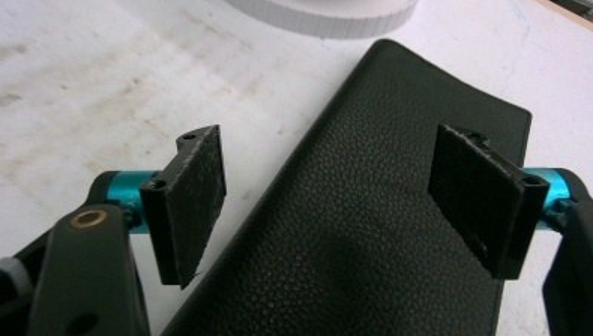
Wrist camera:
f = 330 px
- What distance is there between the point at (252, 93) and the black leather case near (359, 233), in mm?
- Somewhere around 90 mm.
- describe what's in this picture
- A gripper's two black jaws with teal parts are open over a flat, black, leather-textured item on a stained white surface, with part of a white round ridged object behind it.
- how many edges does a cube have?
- A cube has 12 edges.
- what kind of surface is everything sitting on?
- A white, scuffed tabletop with some brownish stains.
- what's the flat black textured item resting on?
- the white tabletop
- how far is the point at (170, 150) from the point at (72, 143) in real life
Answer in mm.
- I'd say 38 mm.
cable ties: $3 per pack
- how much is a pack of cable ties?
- $3 per pack
